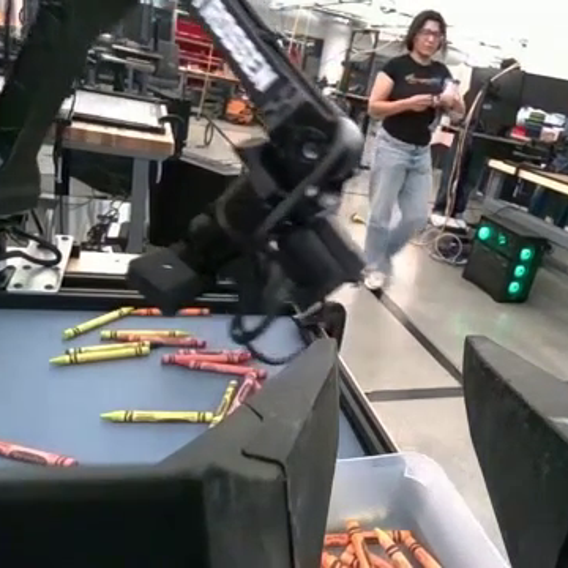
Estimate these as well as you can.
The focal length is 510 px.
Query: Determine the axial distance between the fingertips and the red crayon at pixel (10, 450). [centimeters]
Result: I'd say 20.7 centimeters.
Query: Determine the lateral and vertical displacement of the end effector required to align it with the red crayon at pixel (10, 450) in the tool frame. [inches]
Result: It's 10.3 inches to the left and 7.6 inches down.
